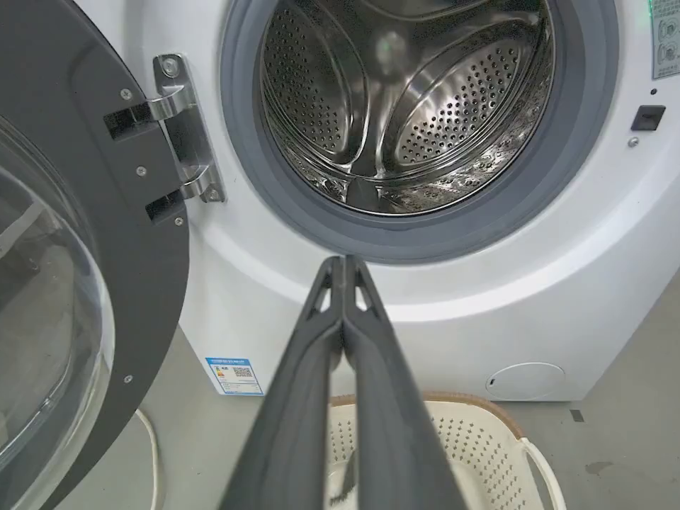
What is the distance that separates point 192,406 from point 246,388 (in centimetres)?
12.9

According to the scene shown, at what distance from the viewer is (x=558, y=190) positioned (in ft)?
1.109

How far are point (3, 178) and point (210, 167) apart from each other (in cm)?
16.3

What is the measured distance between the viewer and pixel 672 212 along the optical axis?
1.041 feet

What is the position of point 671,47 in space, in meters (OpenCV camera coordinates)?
(0.262, -0.165, 0.248)

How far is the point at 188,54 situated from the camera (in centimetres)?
28.9

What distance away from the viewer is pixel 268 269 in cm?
43.3

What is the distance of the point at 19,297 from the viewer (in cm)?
25.9

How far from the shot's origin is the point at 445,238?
394 millimetres

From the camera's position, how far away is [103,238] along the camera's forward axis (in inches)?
10.63

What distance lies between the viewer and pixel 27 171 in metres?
0.223

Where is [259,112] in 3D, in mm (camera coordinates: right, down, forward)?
(-78, -137, 332)

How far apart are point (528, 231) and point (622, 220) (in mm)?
89

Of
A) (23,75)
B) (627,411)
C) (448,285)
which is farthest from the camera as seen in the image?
(627,411)

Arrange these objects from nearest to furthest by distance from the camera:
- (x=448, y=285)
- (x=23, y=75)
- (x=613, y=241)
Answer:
1. (x=23, y=75)
2. (x=613, y=241)
3. (x=448, y=285)

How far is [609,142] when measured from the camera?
0.301 meters

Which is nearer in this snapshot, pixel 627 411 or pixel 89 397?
pixel 89 397

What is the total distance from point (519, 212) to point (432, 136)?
13.4 cm

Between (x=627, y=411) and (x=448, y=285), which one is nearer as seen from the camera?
(x=448, y=285)

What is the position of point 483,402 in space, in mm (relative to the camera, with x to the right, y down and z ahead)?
(181, 189, 437)

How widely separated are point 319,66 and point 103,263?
0.280m

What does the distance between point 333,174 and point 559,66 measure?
265mm
